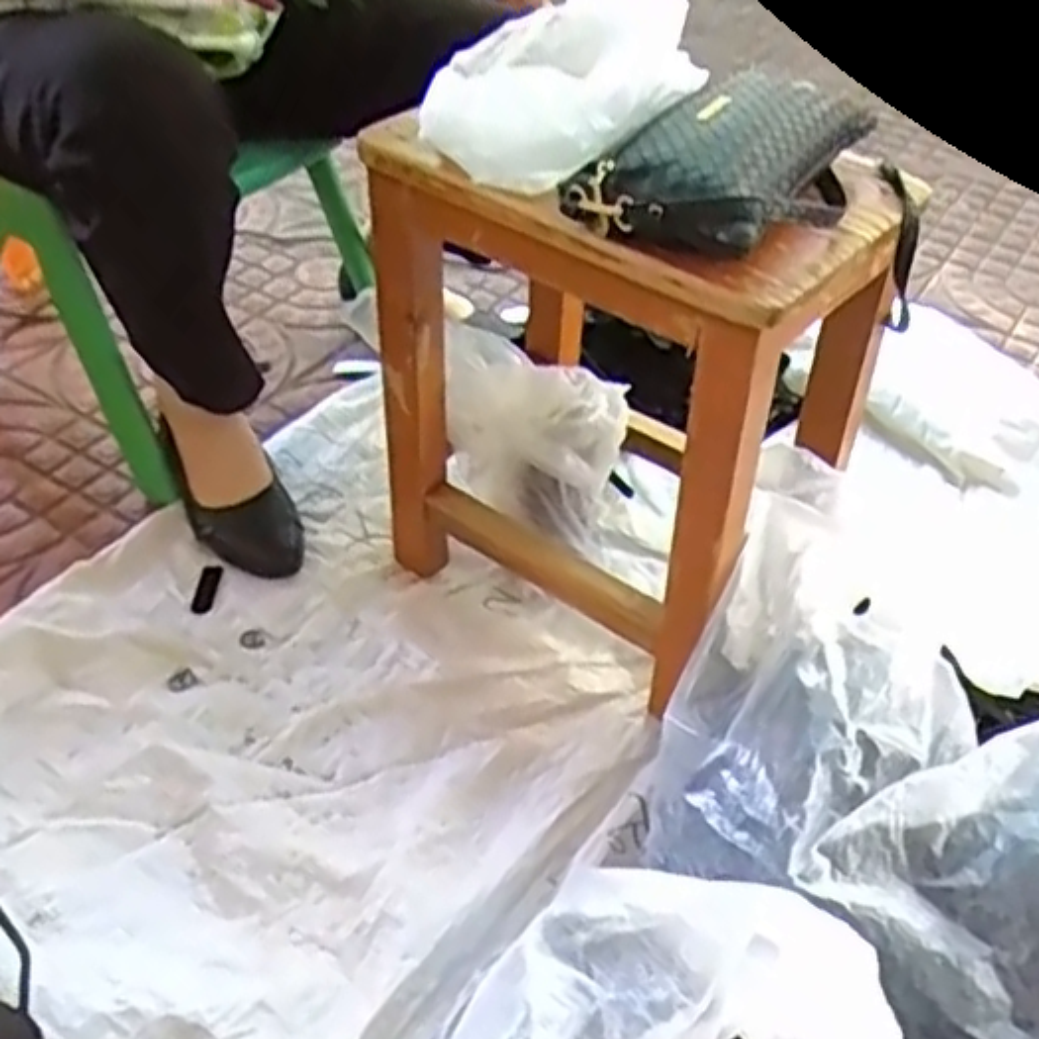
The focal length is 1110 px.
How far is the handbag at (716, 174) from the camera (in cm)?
68.0
